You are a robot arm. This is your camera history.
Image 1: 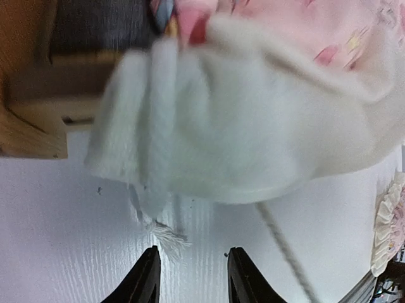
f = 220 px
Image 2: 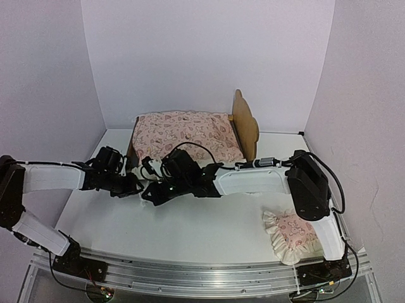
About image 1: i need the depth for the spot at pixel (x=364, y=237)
31.2 centimeters
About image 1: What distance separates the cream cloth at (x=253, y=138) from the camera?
5.9 centimeters
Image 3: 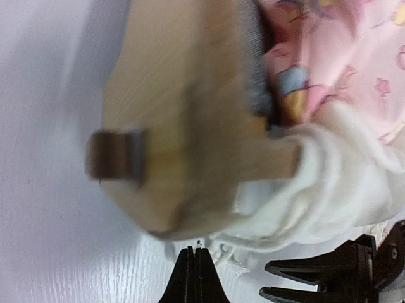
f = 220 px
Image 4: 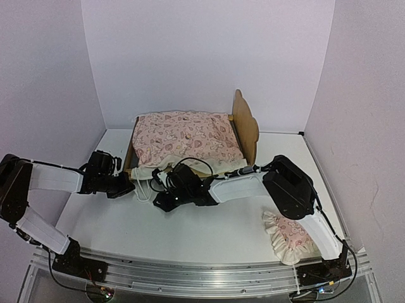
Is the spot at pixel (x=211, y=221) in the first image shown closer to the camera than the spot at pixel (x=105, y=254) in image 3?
No
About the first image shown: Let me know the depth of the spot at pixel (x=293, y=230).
21.0 centimeters
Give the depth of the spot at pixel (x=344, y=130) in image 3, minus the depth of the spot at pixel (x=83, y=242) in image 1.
-6.0 centimeters
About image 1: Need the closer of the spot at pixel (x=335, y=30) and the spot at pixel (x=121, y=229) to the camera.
The spot at pixel (x=335, y=30)
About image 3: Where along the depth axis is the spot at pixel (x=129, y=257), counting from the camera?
12.3 centimeters
